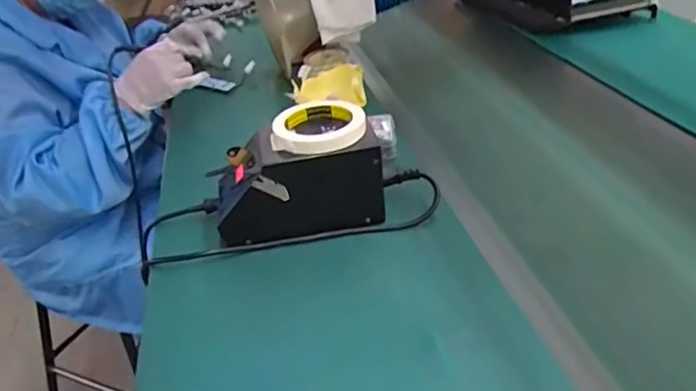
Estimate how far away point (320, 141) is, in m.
0.60
